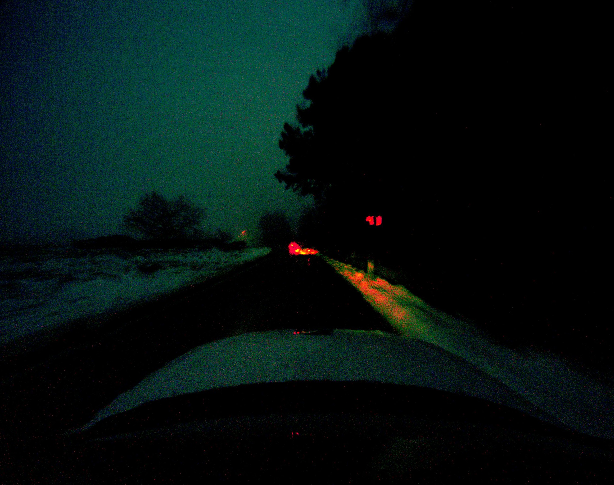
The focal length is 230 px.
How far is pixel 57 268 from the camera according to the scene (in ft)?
39.9

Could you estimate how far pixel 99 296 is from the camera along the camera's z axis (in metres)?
6.23

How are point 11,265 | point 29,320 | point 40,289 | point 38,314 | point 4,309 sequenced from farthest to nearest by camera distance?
point 11,265 → point 40,289 → point 4,309 → point 38,314 → point 29,320

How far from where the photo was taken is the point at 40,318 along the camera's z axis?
15.1 ft

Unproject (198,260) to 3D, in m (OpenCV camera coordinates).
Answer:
(-8.90, 1.53, 18.06)

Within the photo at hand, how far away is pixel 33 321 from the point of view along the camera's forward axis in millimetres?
4558

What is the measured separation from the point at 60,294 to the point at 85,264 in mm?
10841

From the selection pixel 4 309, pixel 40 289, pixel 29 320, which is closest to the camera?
pixel 29 320

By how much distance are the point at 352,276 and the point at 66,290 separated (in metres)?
9.58

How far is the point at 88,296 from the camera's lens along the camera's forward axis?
6288mm

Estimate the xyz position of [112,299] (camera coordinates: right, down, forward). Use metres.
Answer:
(-5.16, 1.50, 5.96)

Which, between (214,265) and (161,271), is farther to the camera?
(214,265)

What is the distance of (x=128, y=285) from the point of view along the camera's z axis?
7673 millimetres

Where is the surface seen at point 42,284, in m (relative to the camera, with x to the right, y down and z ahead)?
(-9.12, 1.45, 7.79)

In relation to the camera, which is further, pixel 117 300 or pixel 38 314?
pixel 117 300

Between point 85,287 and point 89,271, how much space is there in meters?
4.36

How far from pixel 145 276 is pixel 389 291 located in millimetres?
9324

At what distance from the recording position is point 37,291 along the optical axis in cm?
680

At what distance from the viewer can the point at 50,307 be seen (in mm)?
5181

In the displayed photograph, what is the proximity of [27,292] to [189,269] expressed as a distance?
18.3 ft

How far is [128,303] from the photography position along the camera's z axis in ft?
18.5

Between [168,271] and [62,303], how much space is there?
485cm

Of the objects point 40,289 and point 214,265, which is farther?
point 214,265
